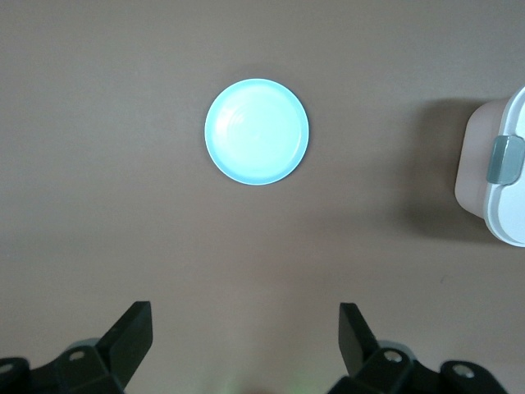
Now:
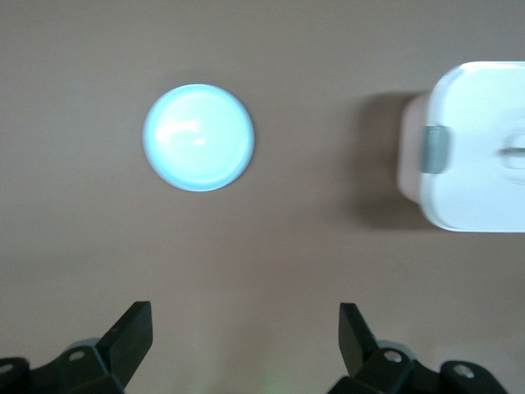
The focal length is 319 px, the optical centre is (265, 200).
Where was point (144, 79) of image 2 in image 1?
[208, 71]
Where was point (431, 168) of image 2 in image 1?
[502, 179]
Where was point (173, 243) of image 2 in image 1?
[221, 233]
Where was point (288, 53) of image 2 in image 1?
[352, 53]
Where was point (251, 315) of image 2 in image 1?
[290, 312]
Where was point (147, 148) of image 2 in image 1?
[205, 139]
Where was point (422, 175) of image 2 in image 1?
[489, 185]
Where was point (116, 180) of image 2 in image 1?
[172, 168]
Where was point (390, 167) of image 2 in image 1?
[447, 175]
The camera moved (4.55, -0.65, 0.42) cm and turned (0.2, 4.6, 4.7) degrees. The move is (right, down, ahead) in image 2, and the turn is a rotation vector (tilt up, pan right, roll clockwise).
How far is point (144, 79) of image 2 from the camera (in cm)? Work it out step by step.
In image 1: (208, 71)
Lens distortion: small
With the camera's turn undone = (208, 71) rotated by (-0.2, -4.6, -4.7) degrees = (171, 76)
Shift in x = 171 - 144 = 27 px
Pixels from centre = 171 - 265 = -94 px
Depth = (focal length * move right - pixels from centre * move ahead) / shift = (319 * 4.55 - (-94) * 0.42) / 27 = (1451.45 - (-39.48)) / 27 = 1490.93 / 27 = 55.2 cm
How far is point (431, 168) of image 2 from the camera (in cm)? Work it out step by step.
In image 1: (502, 179)
Lens distortion: small
With the camera's turn undone = (502, 179) rotated by (-0.2, -4.6, -4.7) degrees = (462, 164)
Shift in x = 462 - 431 = 31 px
Pixels from centre = 462 - 265 = 197 px
Depth = (focal length * move right - pixels from centre * move ahead) / shift = (319 * 4.55 - 197 * 0.42) / 31 = (1451.45 - 82.74) / 31 = 1368.71 / 31 = 44.2 cm
